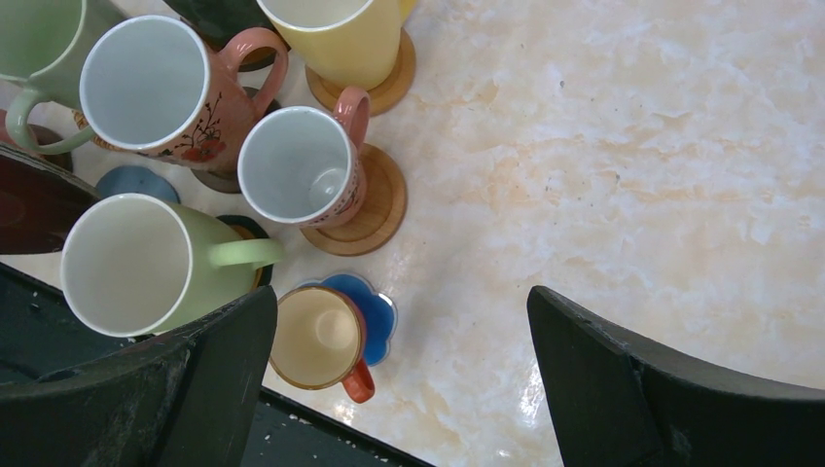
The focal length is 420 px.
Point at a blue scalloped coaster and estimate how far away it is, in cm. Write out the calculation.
Position in the image: (376, 306)
Endpoints: (332, 275), (389, 344)
Apparent span = sqrt((389 - 332)^2 + (344 - 275)^2) = 89 px
Real span ≈ 6.8 cm
Depth = focal length * real span / apparent span = 420 * 6.8 / 89 = 32.1 cm
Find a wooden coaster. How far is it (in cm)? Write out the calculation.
Position in the image: (353, 238)
Endpoints: (332, 253), (396, 166)
Apparent span = sqrt((396 - 332)^2 + (253 - 166)^2) = 108 px
Real span ≈ 8.4 cm
Depth = focal length * real span / apparent span = 420 * 8.4 / 108 = 32.7 cm
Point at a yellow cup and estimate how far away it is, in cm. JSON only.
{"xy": [341, 33], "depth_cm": 23.8}
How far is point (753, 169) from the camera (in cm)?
30.3
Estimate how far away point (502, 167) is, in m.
0.323
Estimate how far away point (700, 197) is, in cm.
30.4
